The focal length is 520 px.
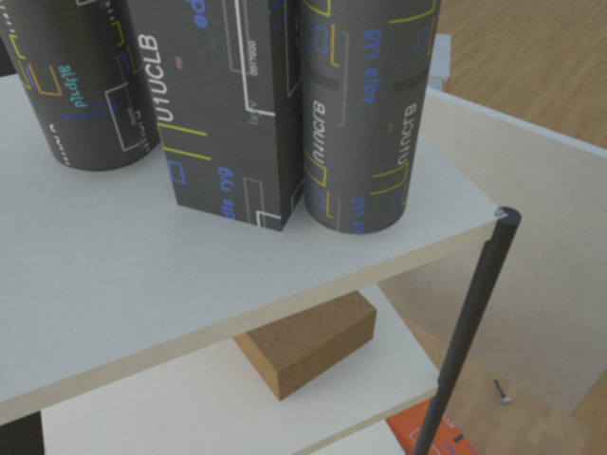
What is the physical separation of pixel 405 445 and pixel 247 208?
1.691 ft

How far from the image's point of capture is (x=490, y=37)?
3.39m

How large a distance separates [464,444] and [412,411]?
0.07m

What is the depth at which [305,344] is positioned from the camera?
37.0 cm

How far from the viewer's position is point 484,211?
27.2 centimetres

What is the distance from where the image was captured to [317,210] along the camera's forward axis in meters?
0.26

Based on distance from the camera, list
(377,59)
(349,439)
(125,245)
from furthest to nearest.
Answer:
(349,439) > (125,245) > (377,59)

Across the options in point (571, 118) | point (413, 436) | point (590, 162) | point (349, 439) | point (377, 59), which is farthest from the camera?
point (571, 118)

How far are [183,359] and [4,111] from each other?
0.713ft

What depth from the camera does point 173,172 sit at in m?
0.26

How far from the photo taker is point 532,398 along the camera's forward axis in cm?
76.7

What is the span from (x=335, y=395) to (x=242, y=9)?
0.29 meters

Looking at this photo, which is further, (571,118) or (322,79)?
(571,118)

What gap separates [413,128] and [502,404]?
65.8 centimetres

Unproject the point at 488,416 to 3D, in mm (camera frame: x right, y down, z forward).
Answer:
(266, 271, 749)

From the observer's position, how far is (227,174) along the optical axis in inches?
9.74

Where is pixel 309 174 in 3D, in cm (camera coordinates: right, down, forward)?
(0.3, -2.5, 24.7)

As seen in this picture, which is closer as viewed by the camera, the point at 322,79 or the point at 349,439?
the point at 322,79

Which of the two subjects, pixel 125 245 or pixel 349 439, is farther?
pixel 349 439

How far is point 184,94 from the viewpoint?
0.22 metres

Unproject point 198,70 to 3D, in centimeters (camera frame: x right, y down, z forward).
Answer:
(-4.2, -6.4, 21.2)

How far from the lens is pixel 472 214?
271 mm

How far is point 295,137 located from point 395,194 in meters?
0.05
